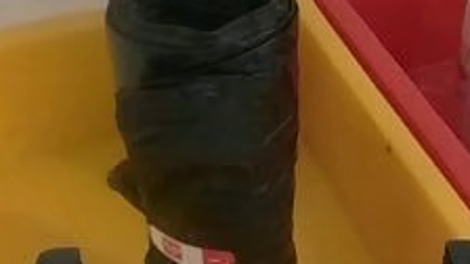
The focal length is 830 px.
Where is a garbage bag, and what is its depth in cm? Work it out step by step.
Position in the image: (210, 179)
Opposite edges: (137, 203), (290, 203)
Span in pixels = 290 - 137 = 153 px
True span ≈ 4.4 cm
Distance = focal length * true span / span in pixels = 830 * 4.4 / 153 = 23.9 cm
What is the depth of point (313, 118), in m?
0.402
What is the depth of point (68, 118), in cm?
38.9
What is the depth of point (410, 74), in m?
0.446
